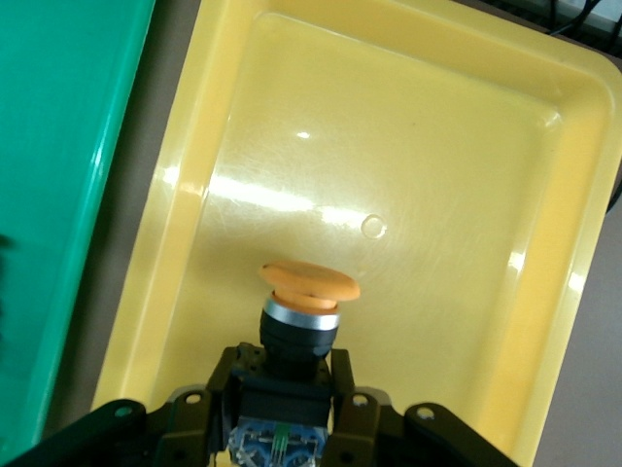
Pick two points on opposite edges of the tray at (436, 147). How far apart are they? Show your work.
Physical span ≈ 26.2 cm
Edges: (156, 173), (582, 287)
Apparent span = √((582 - 156)² + (287 - 173)²) = 441 px
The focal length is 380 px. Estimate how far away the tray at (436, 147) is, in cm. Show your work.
Depth = focal length × physical span / apparent span = 380 × 26.2 / 441 = 22.6 cm
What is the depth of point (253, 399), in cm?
12.9
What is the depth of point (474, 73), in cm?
24.4
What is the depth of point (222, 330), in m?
0.236
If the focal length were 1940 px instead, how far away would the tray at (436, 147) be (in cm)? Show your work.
Depth = focal length × physical span / apparent span = 1940 × 26.2 / 441 = 115.3 cm
